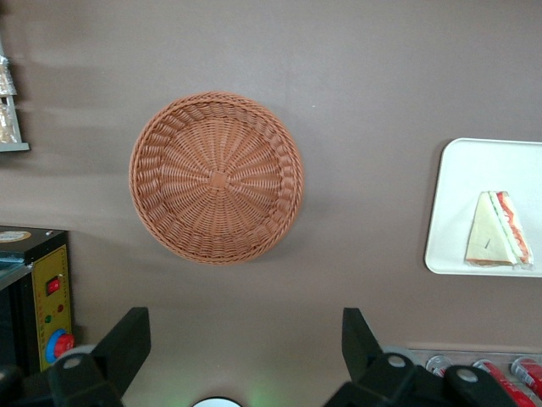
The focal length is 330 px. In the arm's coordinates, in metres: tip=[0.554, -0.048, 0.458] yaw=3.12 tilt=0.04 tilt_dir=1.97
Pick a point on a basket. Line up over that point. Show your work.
Basket: pixel (217, 169)
Spot straight below the gripper: (261, 188)
Offset right in the image ≈ -0.078 m
Offset up in the image ≈ 0.036 m
Image right, in the arm's axes = (cos(yaw), sin(yaw)) = (cos(3.12), sin(3.12)) = (-1.000, 0.022)
Image up, in the arm's axes = (-sin(yaw), cos(yaw)) = (-0.022, -1.000)
Move = offset right * image right + offset up * image up = -0.078 * (-1.000, 0.022) + 0.036 * (-0.022, -1.000) = (0.077, -0.038) m
New position = tip + move = (0.554, -0.048) + (0.077, -0.038) = (0.631, -0.086) m
Length of the move = sqrt(0.077^2 + (-0.038)^2) = 0.086 m
Lined up already (within 0.02 m)? 0.086 >= 0.02, so no
